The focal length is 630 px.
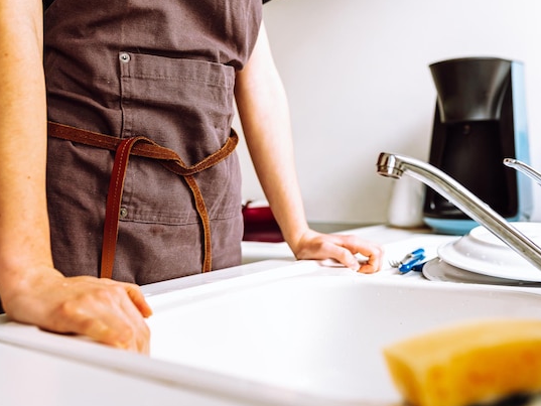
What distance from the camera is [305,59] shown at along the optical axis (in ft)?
5.51

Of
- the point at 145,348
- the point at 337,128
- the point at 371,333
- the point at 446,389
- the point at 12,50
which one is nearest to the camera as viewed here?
the point at 446,389

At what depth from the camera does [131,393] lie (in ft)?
1.14

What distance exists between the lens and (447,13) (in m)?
1.45

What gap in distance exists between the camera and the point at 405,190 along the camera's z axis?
140 cm

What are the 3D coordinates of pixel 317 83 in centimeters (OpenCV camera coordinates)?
(13, -32, 166)

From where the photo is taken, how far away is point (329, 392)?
2.07 feet

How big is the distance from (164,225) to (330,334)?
25cm

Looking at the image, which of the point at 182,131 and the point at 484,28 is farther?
the point at 484,28

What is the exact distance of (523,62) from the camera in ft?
4.35

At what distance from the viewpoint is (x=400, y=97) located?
60.0 inches

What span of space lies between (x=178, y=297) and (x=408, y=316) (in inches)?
10.2

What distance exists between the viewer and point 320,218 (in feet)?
5.49

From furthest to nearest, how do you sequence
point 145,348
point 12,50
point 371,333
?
point 371,333, point 12,50, point 145,348

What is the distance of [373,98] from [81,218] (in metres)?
0.98

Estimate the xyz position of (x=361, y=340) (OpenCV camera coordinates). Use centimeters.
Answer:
(10, 16, 71)

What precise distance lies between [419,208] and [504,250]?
621 mm

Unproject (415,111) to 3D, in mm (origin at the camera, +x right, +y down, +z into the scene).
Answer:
(350, -221, 1504)

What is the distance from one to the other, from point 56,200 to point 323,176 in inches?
39.2

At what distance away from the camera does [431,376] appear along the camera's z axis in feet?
0.82

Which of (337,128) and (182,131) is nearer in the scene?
(182,131)

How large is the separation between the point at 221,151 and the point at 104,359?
0.50 meters

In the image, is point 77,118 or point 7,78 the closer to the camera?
point 7,78
